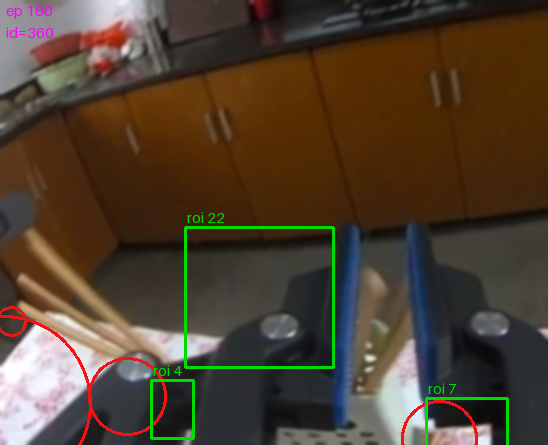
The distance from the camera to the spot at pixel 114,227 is 2.09 m.
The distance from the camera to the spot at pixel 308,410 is 0.08 m.
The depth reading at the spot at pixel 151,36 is 2.01 m.
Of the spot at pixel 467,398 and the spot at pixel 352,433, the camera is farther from the spot at pixel 352,433.
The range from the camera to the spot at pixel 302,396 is 0.08 m.
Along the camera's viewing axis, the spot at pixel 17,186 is 1.61 m out.
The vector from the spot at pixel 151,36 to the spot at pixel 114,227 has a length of 0.88 m.
